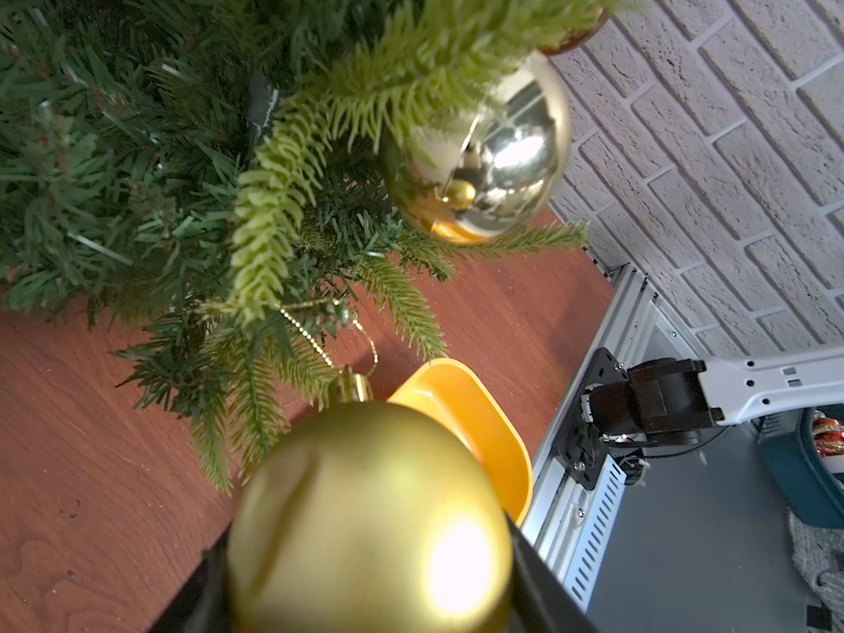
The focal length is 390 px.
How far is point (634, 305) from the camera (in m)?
0.685
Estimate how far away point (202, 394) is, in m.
0.151
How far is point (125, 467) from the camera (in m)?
0.301
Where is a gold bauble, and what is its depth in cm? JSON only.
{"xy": [367, 542], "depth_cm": 6.3}
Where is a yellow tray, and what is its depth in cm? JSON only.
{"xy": [445, 391], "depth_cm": 42.9}
